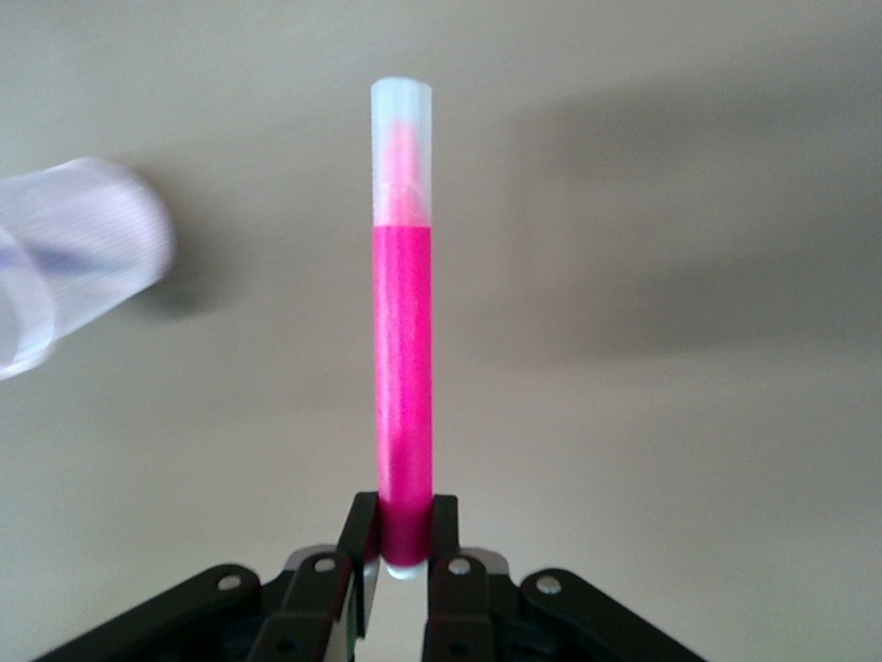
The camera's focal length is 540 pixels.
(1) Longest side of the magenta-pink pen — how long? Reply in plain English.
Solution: The maximum extent of the magenta-pink pen is roughly 5.4in.
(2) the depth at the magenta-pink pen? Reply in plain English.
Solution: The distance from the camera to the magenta-pink pen is 5.7in.
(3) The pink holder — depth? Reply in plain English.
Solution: The pink holder appears at a camera distance of 9.5in.
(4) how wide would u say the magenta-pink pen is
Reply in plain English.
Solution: To fit around the magenta-pink pen, the fingers should spread 0.6in.
